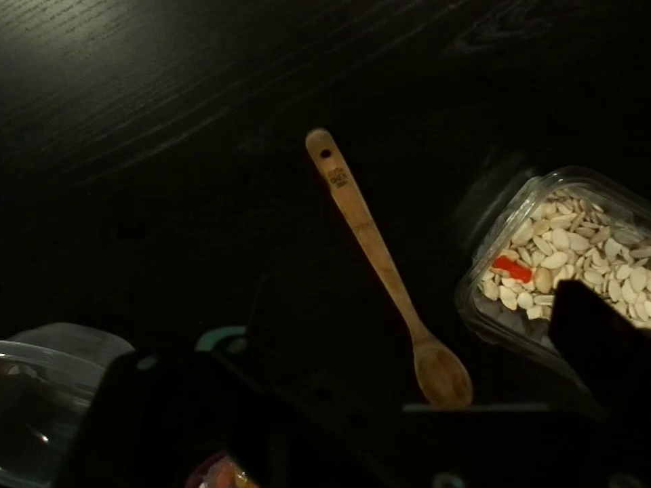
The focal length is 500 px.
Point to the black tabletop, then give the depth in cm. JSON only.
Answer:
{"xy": [88, 223], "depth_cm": 43.7}

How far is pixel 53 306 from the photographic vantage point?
475 millimetres

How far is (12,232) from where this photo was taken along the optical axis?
1.463ft

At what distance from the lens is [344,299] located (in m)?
0.451

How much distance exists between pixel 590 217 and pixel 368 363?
0.758 ft

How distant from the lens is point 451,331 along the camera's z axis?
0.457m

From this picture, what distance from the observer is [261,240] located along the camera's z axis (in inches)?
17.06

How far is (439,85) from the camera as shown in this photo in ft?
1.227

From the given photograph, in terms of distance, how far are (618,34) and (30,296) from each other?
53.9 cm

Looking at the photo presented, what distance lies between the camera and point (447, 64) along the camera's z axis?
1.206 ft

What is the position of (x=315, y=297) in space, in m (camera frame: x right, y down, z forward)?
(-0.009, 0.048, 0.452)

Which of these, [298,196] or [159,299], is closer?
[298,196]

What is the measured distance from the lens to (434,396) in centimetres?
48.0

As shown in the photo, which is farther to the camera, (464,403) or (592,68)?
(464,403)

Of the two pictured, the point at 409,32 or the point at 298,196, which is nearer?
the point at 409,32

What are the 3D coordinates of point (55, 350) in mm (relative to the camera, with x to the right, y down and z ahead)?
(-220, 87, 405)

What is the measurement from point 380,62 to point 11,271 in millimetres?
381

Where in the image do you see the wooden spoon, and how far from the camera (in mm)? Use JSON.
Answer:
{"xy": [369, 234], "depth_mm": 418}

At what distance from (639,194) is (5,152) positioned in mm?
518
